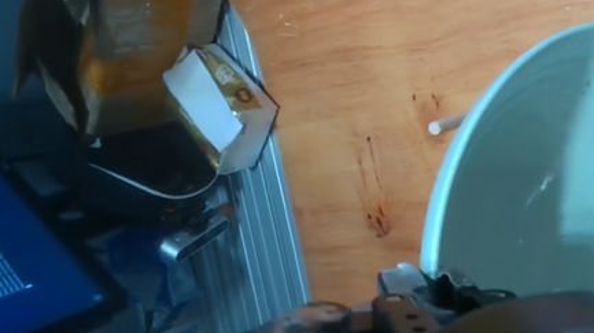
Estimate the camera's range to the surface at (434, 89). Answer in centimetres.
50.0 centimetres.
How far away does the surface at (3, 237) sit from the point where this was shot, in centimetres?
64.2 centimetres.
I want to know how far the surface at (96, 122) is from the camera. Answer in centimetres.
66.5 centimetres.
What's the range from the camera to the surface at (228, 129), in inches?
24.3 inches.
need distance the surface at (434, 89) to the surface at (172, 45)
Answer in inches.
11.6 inches.
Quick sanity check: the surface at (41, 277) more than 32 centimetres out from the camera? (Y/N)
Y.
